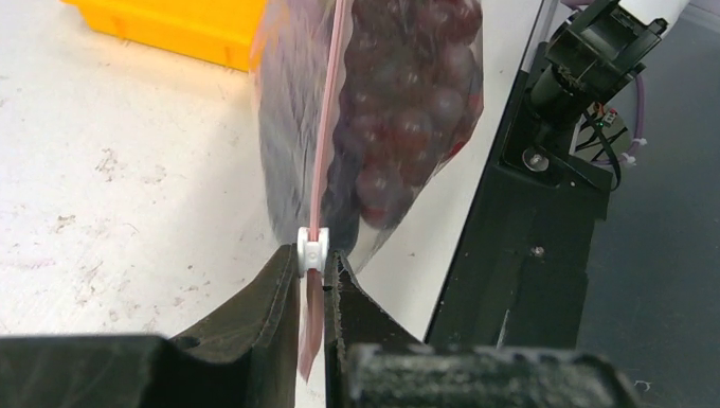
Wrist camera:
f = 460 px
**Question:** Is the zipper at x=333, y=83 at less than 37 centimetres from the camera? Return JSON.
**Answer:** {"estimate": true}

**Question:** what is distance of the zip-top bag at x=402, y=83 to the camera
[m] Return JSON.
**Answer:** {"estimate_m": 0.184}

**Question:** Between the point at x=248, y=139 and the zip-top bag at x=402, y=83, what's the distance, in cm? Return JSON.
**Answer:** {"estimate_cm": 32.5}

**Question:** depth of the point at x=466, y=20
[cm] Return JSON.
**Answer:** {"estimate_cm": 19.8}

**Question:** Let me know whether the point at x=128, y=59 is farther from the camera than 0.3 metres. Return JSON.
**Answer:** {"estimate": true}

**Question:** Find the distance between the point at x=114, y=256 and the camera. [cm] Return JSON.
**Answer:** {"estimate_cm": 40.5}

